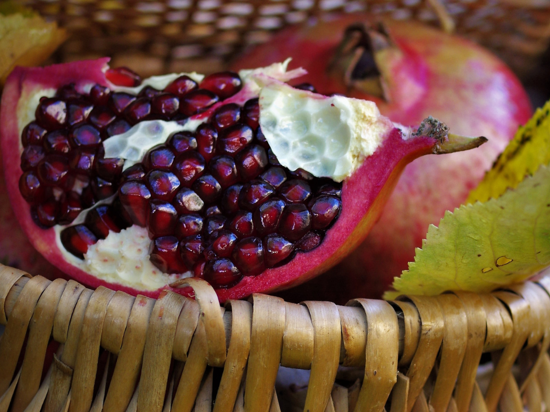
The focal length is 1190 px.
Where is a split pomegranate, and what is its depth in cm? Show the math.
Pixel: (196, 173)
Endpoints: (5, 169), (481, 139)
Apparent size = √((481 - 5)² + (169 - 139)²) = 477 px
Actual size ≈ 11.0 cm
Depth = focal length × actual size / apparent size = 1190 × 11.0 / 477 = 27.4 cm
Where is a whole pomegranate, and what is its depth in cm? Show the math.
Pixel: (405, 97)
Endpoints: (396, 21), (411, 259)
Apparent size = √((411 - 396)² + (259 - 21)²) = 238 px
Actual size ≈ 6.5 cm
Depth = focal length × actual size / apparent size = 1190 × 6.5 / 238 = 32.5 cm
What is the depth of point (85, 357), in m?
0.247
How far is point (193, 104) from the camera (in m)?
0.284
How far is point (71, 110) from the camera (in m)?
0.283
